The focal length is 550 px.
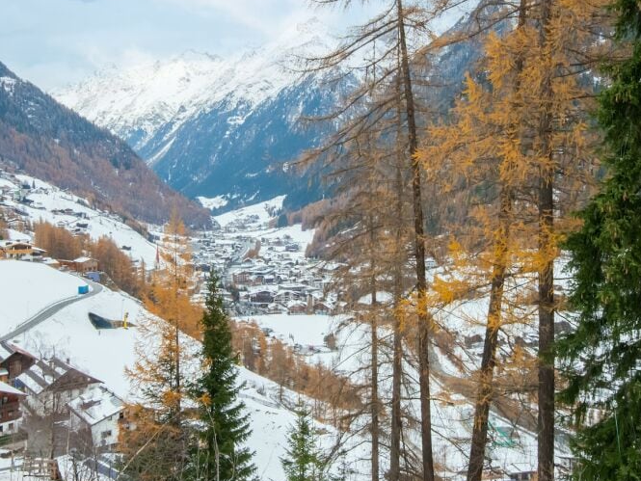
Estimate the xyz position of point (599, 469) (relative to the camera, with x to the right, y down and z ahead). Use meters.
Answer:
(2.73, 2.24, 5.81)

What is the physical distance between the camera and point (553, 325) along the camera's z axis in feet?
24.8

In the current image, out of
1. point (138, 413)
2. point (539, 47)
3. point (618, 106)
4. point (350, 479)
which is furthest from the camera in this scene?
point (350, 479)

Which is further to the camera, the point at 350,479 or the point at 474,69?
the point at 350,479

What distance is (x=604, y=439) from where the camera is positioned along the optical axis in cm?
591

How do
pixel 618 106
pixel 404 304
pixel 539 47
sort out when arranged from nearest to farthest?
1. pixel 618 106
2. pixel 539 47
3. pixel 404 304

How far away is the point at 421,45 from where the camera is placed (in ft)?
29.3

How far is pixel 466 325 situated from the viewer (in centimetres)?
840

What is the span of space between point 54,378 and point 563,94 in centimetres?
3913

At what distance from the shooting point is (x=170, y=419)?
48.5 ft

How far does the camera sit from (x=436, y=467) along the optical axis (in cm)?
1095

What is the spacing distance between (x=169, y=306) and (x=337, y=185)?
6404 millimetres

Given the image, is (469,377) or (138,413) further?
(138,413)

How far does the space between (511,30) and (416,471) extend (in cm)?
824

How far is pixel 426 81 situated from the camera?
29.7 ft

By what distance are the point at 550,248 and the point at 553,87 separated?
77.4 inches

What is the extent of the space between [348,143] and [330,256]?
255 cm

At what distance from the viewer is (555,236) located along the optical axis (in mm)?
6726

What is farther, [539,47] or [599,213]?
[539,47]

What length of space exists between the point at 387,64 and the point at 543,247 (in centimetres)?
410

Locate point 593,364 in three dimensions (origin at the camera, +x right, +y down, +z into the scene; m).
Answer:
(2.80, 1.26, 6.01)

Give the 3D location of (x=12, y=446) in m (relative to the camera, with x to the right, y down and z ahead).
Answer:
(-18.53, 12.28, 32.72)

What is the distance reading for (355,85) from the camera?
9.84 m
